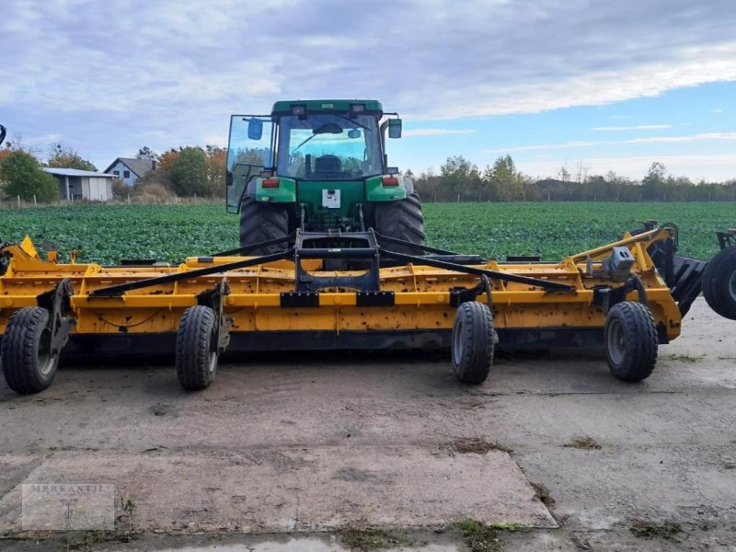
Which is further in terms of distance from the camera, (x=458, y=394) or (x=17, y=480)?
(x=458, y=394)

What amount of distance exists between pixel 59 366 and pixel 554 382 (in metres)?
4.20

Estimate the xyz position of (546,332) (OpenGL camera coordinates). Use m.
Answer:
(1.56, -0.50, -6.38)

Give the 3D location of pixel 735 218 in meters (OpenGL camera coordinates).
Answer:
(18.99, 2.97, -37.53)

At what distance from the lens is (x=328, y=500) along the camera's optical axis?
357 centimetres

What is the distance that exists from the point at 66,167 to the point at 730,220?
66.3m

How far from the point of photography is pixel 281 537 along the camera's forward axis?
3215mm

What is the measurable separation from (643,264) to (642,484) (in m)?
3.36

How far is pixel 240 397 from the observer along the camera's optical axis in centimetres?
534

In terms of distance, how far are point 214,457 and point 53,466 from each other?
0.86 meters

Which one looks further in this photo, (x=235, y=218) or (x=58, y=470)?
(x=235, y=218)

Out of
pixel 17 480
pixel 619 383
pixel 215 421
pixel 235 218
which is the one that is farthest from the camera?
pixel 235 218

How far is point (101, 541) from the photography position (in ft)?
10.4

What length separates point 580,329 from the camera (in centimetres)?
642

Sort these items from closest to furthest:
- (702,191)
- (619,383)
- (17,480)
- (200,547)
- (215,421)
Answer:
(200,547) < (17,480) < (215,421) < (619,383) < (702,191)

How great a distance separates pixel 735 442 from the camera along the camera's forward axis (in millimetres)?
4414

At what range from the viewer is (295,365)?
6.32 metres

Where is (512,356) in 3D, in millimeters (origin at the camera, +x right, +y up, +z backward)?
(1334, -741, -6688)

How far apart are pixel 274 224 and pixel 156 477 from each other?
4452mm

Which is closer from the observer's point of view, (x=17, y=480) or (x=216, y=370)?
(x=17, y=480)

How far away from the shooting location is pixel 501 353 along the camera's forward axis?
6.76 metres

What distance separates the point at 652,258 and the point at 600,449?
3720 millimetres

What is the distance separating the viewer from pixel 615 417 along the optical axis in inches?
193
